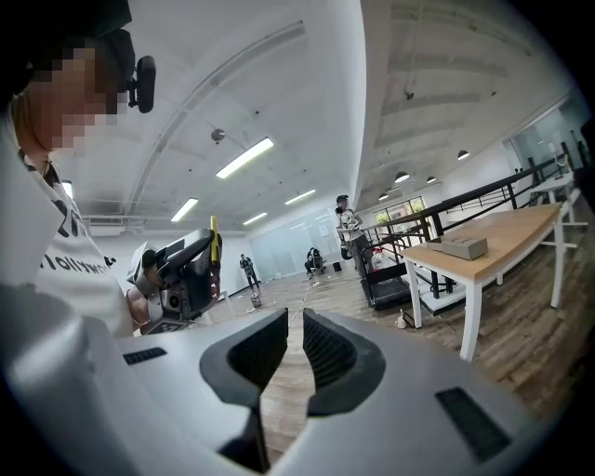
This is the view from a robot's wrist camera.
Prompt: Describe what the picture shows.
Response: A wide-angle view past two dark gripper jaws shows a large white room with a wooden floor, a person holding a device on the left, a wooden-topped table on the right and more people in the background.

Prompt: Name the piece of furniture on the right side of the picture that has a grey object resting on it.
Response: It is a table with a light wooden top and white legs.

Prompt: Quick one: depth of the point at (213,244) (metres)? No need to be exact.
Response: Roughly 0.2 m from the viewpoint.

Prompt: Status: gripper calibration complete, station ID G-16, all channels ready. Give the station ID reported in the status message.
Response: G-16

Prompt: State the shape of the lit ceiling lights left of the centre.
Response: Long, thin rectangles

